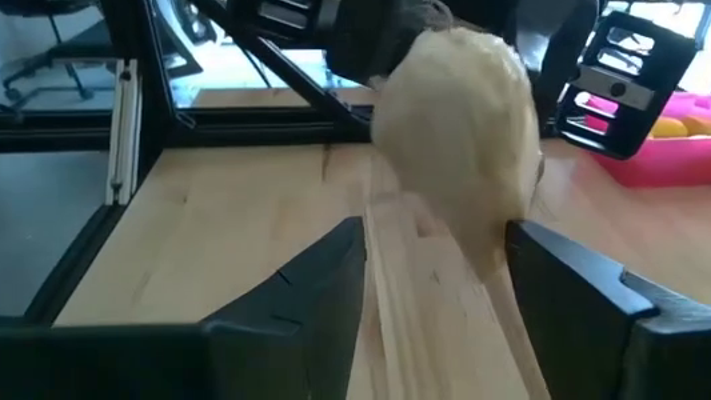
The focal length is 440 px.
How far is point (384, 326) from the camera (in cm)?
31.5
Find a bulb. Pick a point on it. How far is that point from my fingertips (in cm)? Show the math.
Where the fingertips would meet: at (445, 236), depth ≈ 10.9 cm
Bulb: at (456, 140), depth ≈ 10.5 cm
Forward = object depth − fingertip depth = 10.5 − 10.9 = -0.4 cm
Right of the fingertips ≈ 0.2 cm
Down from the fingertips ≈ -2.4 cm
Distance = √(forward² + right² + down²) = √((-0.4)² + 0.2² + (-2.4)²) = 2.4 cm
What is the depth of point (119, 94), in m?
0.45
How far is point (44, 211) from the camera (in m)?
0.40
